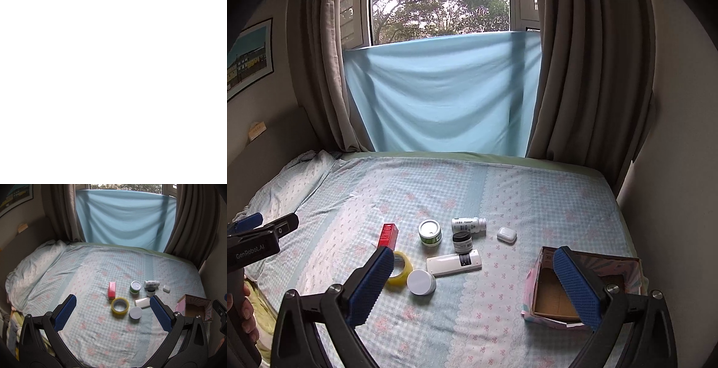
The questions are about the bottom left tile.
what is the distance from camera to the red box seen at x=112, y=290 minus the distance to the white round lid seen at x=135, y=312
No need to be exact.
Depth difference is 3 inches.
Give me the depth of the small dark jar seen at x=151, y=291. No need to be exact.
Maybe 19 inches.
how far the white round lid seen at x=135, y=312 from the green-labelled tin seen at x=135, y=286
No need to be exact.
About 6 inches apart.
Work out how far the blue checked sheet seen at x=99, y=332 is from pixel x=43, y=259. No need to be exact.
roughly 34 inches
